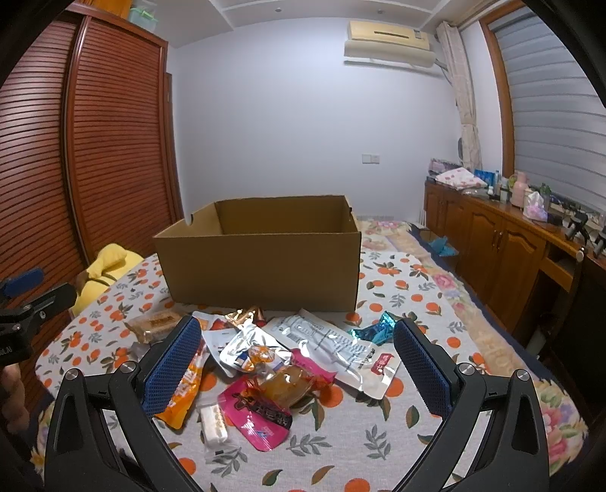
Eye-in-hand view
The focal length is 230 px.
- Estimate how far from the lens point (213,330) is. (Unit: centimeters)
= 26.4
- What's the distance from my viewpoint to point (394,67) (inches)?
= 62.4
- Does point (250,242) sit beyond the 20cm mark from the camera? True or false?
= True.
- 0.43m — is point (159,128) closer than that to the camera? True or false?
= False.
